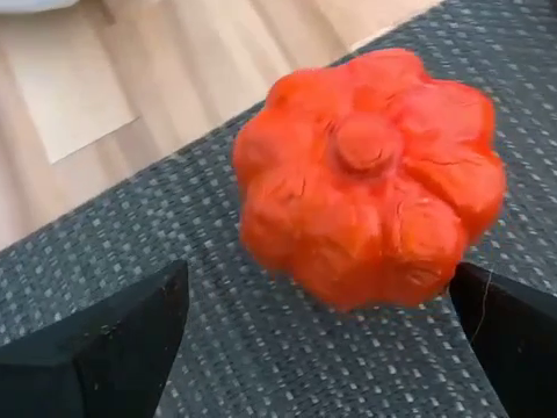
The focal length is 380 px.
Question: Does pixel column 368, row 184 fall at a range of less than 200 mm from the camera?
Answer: yes

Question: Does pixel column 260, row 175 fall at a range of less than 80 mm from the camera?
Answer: no

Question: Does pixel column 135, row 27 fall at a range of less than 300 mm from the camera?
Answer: yes

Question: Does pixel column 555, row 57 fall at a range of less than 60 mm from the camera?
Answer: no

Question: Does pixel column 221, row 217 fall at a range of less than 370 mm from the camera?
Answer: yes

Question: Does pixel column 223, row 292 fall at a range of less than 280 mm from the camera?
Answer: yes

